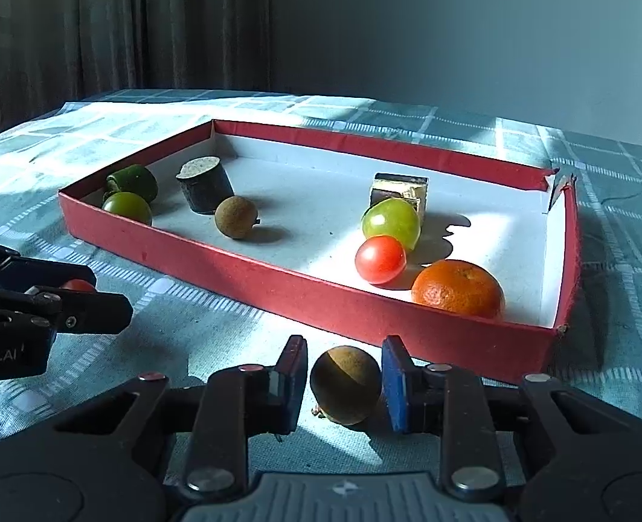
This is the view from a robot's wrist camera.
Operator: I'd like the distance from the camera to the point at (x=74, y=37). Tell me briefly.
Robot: It's 81.6 cm away.
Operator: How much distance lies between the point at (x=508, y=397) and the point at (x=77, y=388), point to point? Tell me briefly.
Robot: I get 17.9 cm.
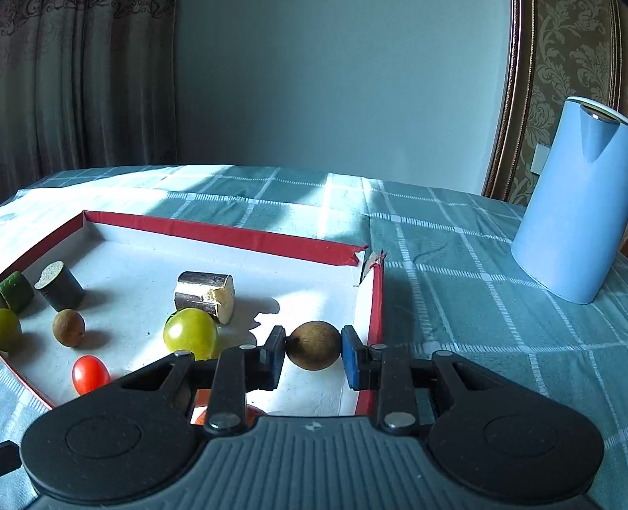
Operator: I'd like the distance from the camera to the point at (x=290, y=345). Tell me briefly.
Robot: It's 13.5 cm away.
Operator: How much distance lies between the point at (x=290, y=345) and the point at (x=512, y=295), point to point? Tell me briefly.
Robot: I get 24.4 cm.
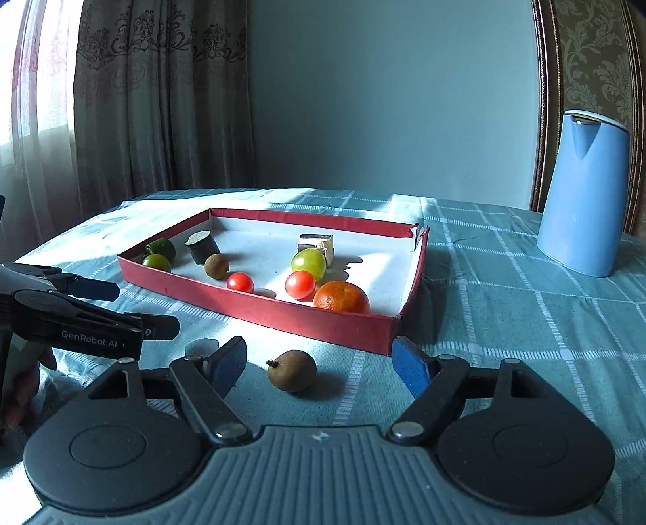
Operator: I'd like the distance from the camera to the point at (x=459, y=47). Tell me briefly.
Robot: It's 75.2 cm away.
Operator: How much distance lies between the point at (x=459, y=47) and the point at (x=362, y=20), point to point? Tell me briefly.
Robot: I get 38.7 cm.
